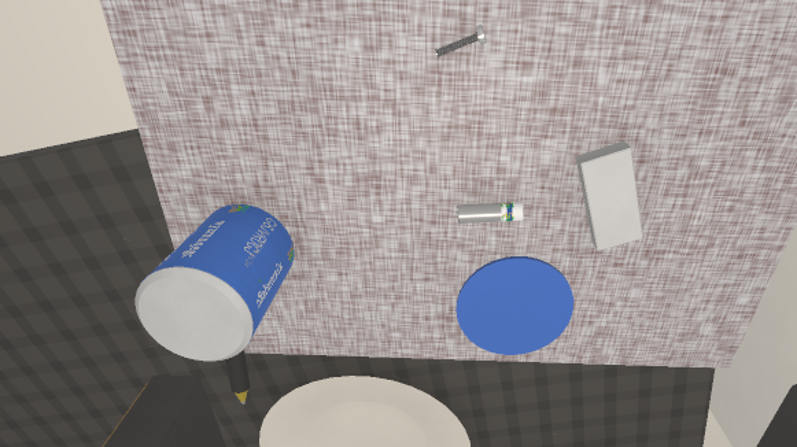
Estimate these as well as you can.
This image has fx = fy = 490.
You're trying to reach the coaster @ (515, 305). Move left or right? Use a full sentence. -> Relative to the gripper, the coaster @ (515, 305) is on the right.
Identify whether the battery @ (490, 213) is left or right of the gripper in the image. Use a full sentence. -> The lateral correction needed for the battery @ (490, 213) is to the right.
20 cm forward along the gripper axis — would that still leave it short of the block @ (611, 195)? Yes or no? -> Yes.
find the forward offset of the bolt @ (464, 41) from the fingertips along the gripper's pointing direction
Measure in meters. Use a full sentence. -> In the pointing direction, the distance still to close between the jaws and the bolt @ (464, 41) is 0.286 m.
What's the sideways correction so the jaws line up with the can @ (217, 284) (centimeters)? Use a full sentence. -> Laterally, the can @ (217, 284) lies away from the gripper tips by 14.8 cm to the left.
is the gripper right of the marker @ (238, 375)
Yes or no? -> Yes.
